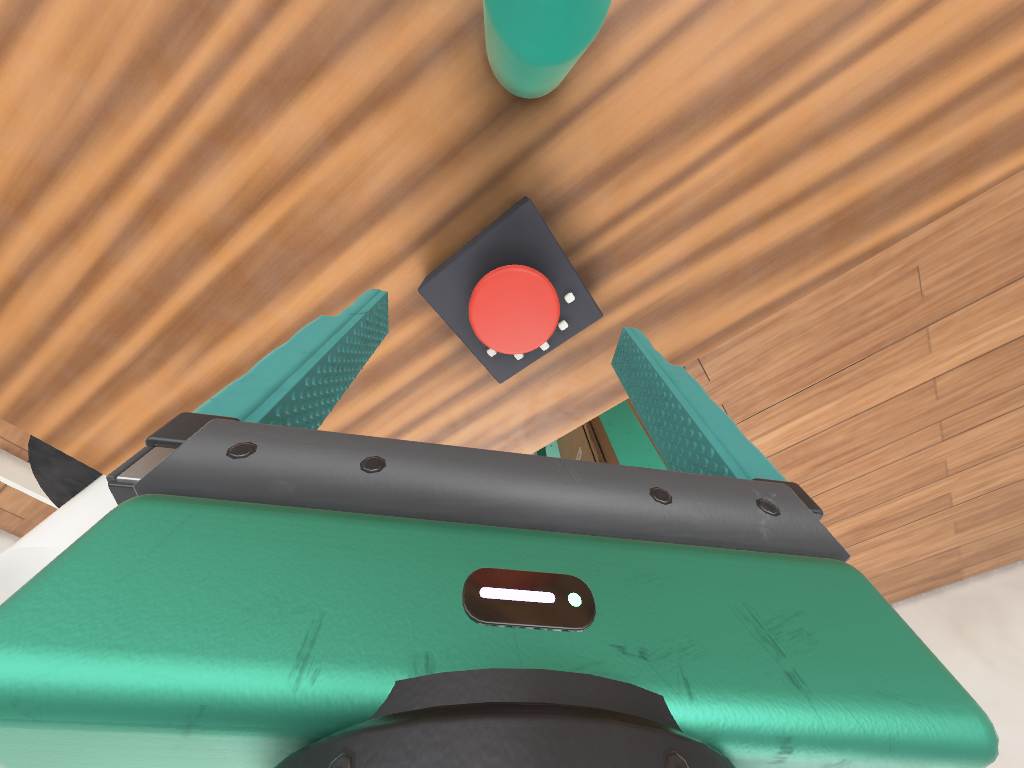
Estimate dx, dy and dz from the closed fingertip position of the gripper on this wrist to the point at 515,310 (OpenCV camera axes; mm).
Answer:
(6, -30, 96)

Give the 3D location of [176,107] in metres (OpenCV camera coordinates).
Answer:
(-0.259, -0.213, 0.284)

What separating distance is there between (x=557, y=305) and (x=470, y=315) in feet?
0.236

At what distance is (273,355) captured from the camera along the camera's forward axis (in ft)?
0.392

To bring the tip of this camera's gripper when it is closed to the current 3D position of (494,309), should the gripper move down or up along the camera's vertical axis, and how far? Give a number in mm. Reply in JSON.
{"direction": "up", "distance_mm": 30}

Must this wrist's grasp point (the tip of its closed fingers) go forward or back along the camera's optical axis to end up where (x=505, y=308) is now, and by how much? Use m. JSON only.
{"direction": "forward", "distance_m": 0.094}

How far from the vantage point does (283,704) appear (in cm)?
4.0

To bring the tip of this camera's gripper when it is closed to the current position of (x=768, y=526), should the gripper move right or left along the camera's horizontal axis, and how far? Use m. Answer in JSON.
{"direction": "right", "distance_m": 0.055}

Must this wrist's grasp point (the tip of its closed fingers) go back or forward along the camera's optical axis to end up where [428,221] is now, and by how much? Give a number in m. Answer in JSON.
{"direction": "forward", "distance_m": 0.126}

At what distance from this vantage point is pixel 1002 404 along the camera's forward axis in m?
1.597

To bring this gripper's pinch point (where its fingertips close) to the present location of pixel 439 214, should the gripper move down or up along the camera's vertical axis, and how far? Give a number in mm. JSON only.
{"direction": "up", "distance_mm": 121}

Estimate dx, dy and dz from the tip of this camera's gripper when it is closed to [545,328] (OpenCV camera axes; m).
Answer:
(0.032, -0.016, 0.105)

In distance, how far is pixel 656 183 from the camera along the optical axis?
1.064 feet

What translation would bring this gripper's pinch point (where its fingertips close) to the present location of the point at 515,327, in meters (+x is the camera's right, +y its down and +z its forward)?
(0.006, -0.017, 0.103)

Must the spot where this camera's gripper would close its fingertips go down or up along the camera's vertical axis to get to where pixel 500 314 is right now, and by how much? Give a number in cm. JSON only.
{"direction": "up", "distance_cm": 2.7}

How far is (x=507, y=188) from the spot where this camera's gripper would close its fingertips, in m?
0.182

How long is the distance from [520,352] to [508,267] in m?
0.073

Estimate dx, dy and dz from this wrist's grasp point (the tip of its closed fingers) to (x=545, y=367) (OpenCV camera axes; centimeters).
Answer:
(4.1, 1.2, 20.6)

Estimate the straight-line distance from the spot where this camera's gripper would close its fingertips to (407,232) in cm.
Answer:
19.2

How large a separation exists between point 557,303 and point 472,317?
0.071m
